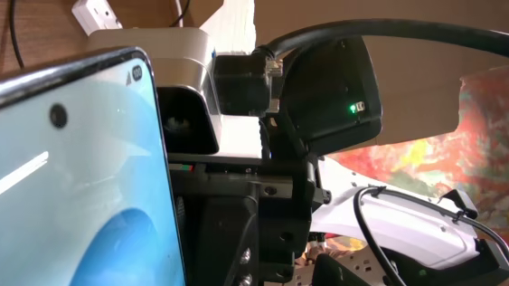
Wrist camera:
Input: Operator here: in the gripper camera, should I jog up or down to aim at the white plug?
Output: Up
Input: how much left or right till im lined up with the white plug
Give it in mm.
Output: Left by 166mm
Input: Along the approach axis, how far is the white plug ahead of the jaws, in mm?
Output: 357mm
